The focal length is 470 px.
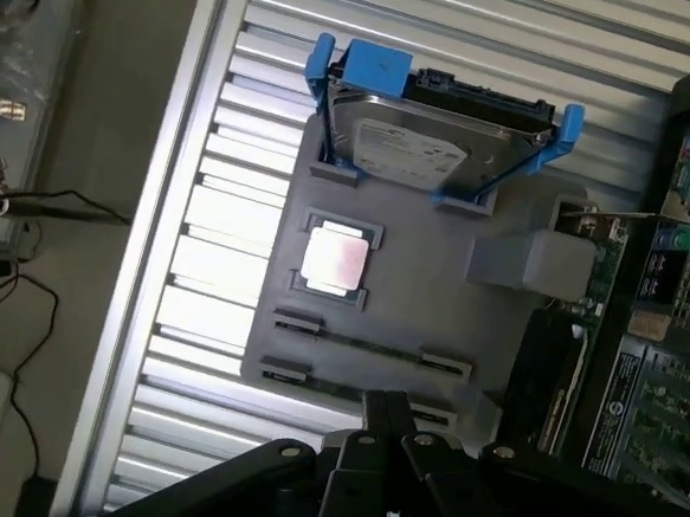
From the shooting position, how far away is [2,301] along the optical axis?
1211 mm

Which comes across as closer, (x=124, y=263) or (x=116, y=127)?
(x=124, y=263)

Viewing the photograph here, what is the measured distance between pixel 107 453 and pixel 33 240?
1065mm

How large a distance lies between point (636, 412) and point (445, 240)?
181 millimetres

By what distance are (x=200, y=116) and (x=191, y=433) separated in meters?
0.242

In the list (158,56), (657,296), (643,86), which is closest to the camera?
(657,296)

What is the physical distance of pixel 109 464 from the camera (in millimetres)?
354

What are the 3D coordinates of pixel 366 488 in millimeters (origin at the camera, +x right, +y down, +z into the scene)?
(4, 42, 85)

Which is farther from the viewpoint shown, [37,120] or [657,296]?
[37,120]

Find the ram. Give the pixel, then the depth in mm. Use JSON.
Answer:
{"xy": [369, 343], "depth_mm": 344}

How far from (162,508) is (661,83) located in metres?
0.424

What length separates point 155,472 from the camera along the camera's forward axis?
13.95 inches

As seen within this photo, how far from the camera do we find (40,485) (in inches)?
47.33

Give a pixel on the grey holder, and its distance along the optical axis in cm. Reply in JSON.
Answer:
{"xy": [445, 293], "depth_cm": 34.4}

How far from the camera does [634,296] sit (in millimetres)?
333

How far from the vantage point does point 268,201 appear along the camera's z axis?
14.02 inches

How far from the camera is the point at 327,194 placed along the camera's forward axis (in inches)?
13.61

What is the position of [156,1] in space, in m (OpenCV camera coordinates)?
(-0.483, -0.660, 1.195)

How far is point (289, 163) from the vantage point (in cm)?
35.3

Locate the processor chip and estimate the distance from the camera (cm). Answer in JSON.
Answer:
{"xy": [333, 257], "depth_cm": 33.1}
